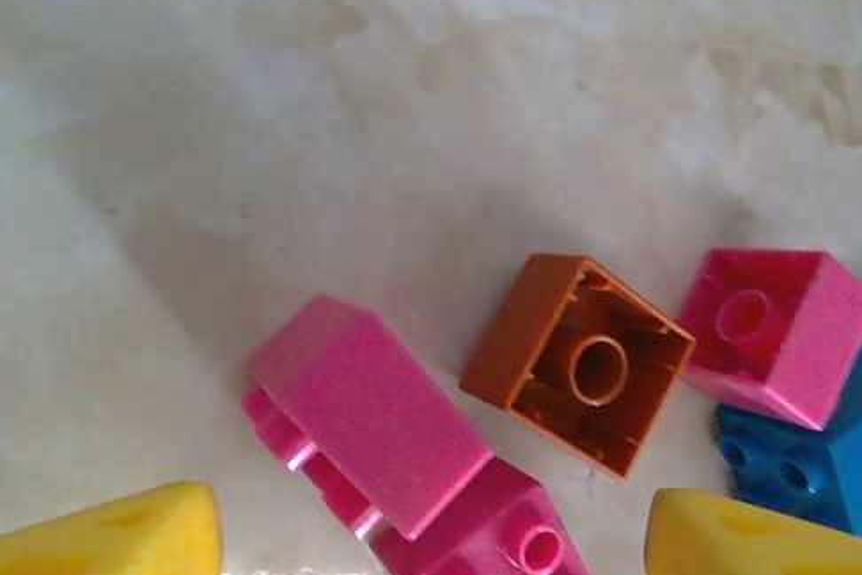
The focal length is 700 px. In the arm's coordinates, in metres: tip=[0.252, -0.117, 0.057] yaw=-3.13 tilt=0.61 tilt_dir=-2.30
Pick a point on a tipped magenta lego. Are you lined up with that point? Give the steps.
Tipped magenta lego: pixel (373, 417)
Spot straight below the gripper: (400, 493)
Error right in the picture ≈ -0.005 m
Error up in the picture ≈ 0.011 m
Picture right, in the arm's axes = (cos(yaw), sin(yaw)) = (cos(-3.13), sin(-3.13)) = (-1.000, -0.012)
Picture up, in the arm's axes = (-sin(yaw), cos(yaw)) = (0.012, -1.000)
Move = error right · picture right + error up · picture up = -0.005 · (-1.000, -0.012) + 0.011 · (0.012, -1.000) = (0.005, -0.011) m
New position = tip + move = (0.252, -0.117) + (0.005, -0.011) = (0.257, -0.128) m
Distance to move = √(0.005² + (-0.011)²) = 0.012 m
Lined up (within 0.02 m)? 0.012 < 0.02, so yes
